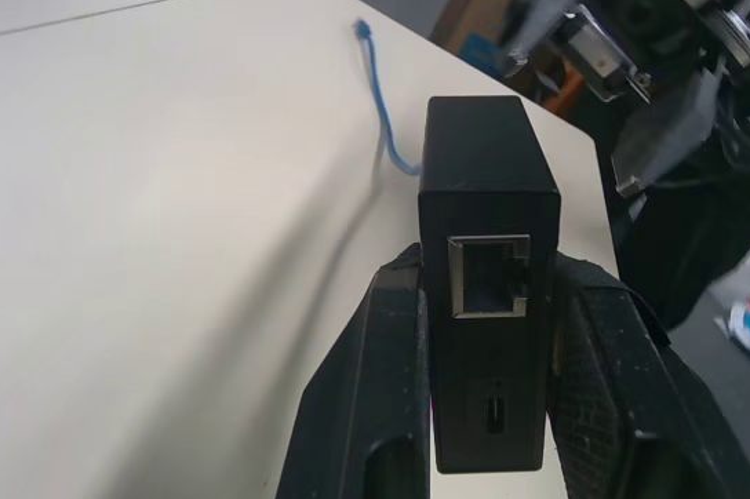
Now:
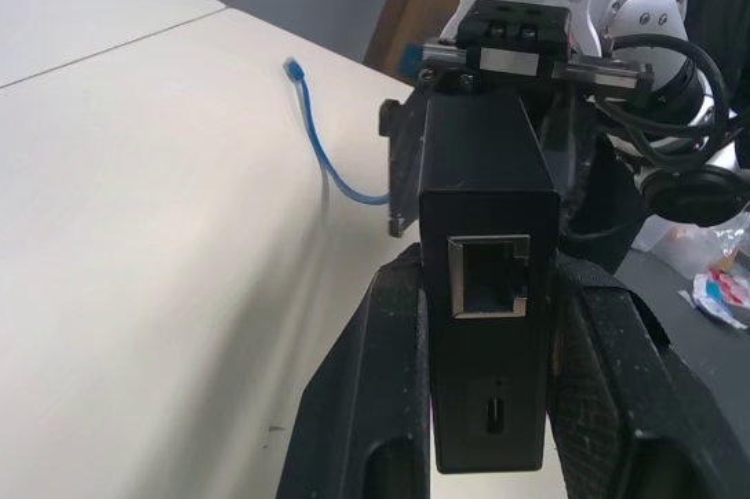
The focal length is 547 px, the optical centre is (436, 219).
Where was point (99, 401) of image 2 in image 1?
[145, 328]
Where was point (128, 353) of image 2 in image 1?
[178, 285]
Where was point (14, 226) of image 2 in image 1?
[79, 146]
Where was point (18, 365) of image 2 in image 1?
[70, 280]
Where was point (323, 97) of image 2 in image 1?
[388, 66]
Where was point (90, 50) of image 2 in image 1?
out of view
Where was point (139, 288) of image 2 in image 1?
[194, 224]
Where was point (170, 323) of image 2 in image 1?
[221, 262]
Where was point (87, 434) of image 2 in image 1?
[130, 358]
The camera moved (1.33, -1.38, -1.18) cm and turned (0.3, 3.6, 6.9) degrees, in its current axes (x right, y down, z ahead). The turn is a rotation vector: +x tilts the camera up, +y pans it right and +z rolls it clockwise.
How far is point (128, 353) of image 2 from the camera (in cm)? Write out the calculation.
Same point in image 1: (178, 285)
Lens distortion: small
Corrected for the turn = (178, 285) rotated by (-0.3, -3.6, -6.9) degrees = (145, 324)
Shift in y = 324 − 353 = -29 px
Pixels from centre = 324 − 219 = 105 px
Depth = (focal length × move down − pixels from centre × move ahead) ÷ shift = (547 × (-1.38) − 105 × (-1.18)) ÷ (-29) = (-754.86 − (-123.9)) ÷ (-29) = -630.96 ÷ (-29) = 21.8 cm
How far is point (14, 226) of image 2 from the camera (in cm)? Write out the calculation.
Same point in image 1: (79, 146)
Lens distortion: too large to triangulate
Depth by eye ≈ 23.4 cm
